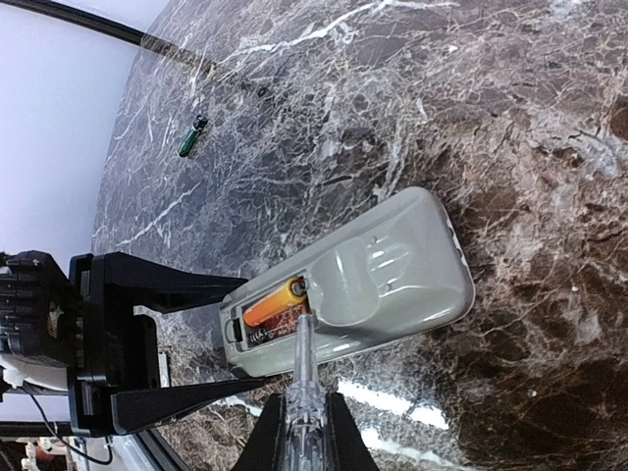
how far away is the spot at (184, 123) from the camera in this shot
31.4 centimeters.

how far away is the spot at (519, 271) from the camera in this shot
9.5 centimeters.

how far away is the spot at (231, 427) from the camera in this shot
19.1 centimeters.

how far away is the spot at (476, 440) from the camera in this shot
9.3 centimeters.

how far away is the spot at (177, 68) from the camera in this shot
38.1 centimeters.

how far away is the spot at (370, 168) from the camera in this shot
14.5 centimeters.

